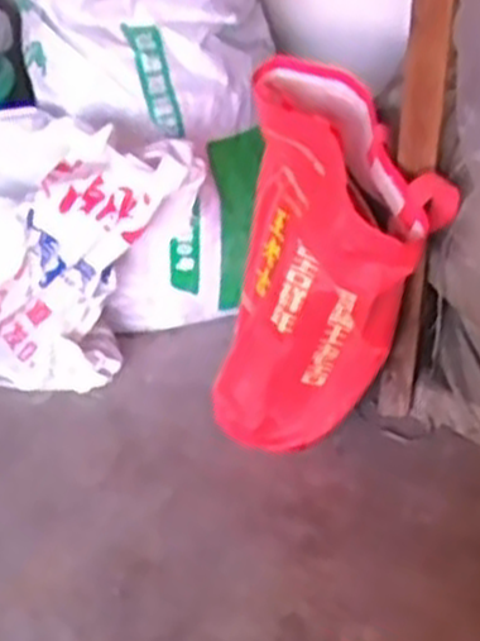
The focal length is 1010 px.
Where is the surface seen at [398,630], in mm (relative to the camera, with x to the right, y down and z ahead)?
(171, 335, 1066)

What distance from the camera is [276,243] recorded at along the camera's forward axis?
133.7 cm

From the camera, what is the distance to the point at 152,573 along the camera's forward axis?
3.851ft

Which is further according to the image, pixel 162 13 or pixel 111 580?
pixel 162 13

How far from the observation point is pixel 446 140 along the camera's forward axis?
1.201 meters

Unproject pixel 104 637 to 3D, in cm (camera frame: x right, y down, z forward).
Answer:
(-14.7, 34.5, 109.3)

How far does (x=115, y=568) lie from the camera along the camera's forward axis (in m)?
1.181

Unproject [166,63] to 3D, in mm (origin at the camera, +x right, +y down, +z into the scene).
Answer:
(-93, -329, 1347)

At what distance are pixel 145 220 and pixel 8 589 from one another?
0.462 m

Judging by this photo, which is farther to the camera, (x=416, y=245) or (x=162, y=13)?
(x=162, y=13)

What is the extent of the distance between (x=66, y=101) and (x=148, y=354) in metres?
0.376

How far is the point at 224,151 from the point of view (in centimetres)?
141.3

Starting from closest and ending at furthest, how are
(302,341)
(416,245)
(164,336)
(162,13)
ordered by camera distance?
1. (416,245)
2. (302,341)
3. (162,13)
4. (164,336)

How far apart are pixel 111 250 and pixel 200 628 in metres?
0.473

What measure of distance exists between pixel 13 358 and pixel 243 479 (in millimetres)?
388

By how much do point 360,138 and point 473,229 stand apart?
0.677 ft

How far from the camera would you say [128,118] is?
4.554 ft

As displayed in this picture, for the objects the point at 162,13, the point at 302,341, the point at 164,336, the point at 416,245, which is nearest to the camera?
the point at 416,245

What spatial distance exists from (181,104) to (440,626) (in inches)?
29.27

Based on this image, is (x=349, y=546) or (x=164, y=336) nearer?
(x=349, y=546)

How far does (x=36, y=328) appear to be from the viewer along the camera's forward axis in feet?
4.723

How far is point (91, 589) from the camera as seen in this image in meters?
1.150

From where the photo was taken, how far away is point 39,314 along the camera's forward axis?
1436 millimetres
